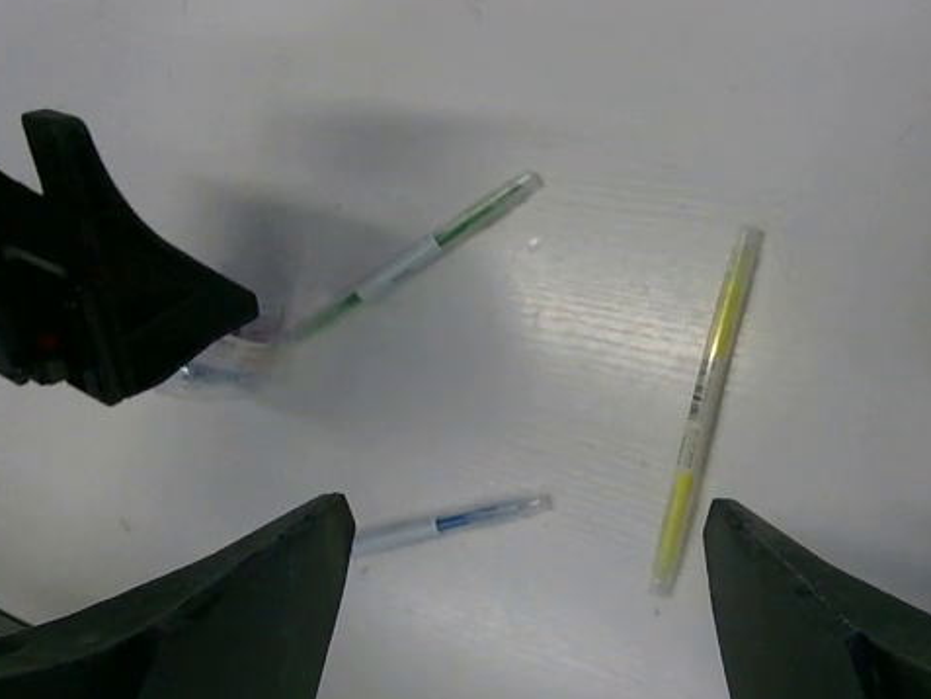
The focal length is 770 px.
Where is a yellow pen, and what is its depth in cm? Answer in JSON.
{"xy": [709, 403], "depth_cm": 30.9}
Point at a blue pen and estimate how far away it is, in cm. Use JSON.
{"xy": [449, 524], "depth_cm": 35.4}
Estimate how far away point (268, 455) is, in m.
0.395
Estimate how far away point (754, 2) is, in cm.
30.3
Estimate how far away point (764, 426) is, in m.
0.303
